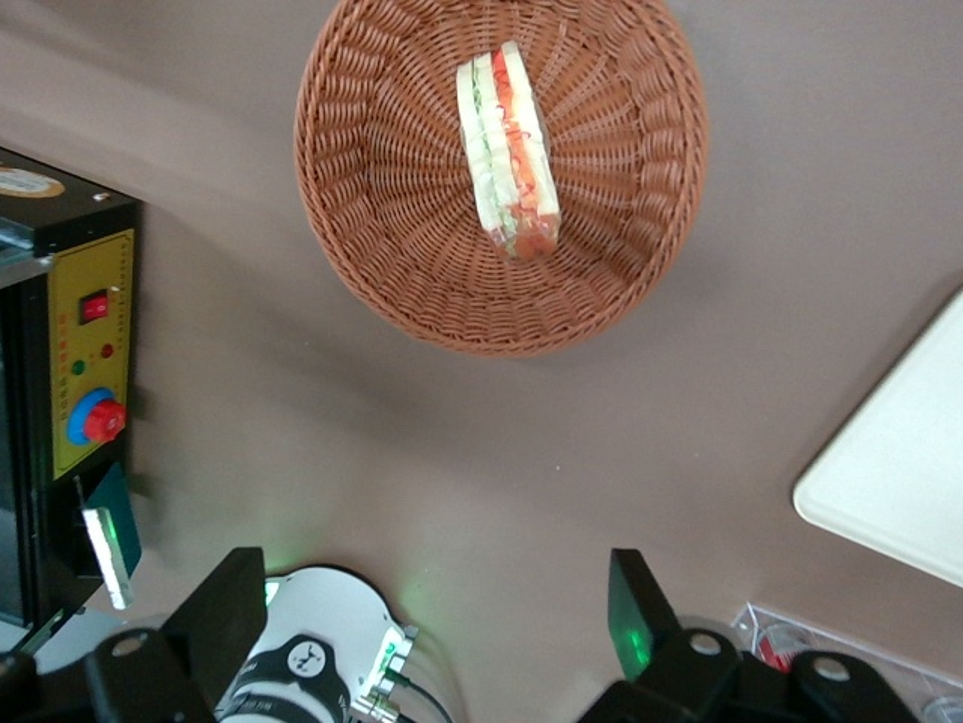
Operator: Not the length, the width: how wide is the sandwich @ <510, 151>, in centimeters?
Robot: About 5.0 cm.
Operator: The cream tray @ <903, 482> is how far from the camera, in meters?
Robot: About 0.535 m.
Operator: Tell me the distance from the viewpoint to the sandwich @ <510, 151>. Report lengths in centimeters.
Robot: About 36.3 cm.
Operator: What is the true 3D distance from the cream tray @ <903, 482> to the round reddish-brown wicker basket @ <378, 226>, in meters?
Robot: About 0.528 m.
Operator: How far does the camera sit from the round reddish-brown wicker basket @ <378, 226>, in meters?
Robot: About 0.491 m.
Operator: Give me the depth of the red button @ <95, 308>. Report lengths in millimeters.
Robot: About 505 mm.
